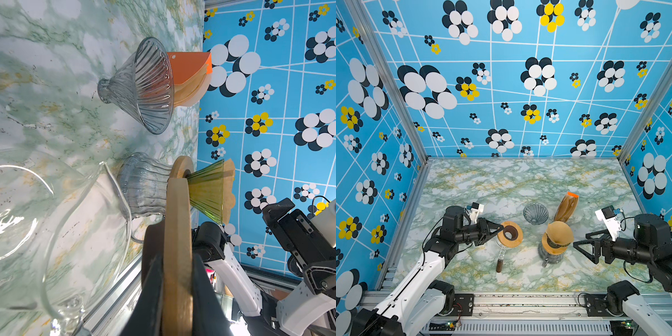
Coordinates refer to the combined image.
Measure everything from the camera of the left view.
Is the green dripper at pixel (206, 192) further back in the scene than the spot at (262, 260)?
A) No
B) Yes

A

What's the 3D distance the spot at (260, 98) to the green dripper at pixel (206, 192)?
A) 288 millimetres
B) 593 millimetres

B

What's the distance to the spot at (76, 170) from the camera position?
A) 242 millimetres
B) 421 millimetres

A

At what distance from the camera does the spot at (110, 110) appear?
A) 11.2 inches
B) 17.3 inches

A

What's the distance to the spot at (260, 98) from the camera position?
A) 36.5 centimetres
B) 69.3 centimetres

B

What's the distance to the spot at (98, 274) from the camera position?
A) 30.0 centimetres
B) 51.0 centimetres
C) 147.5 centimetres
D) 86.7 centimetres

A

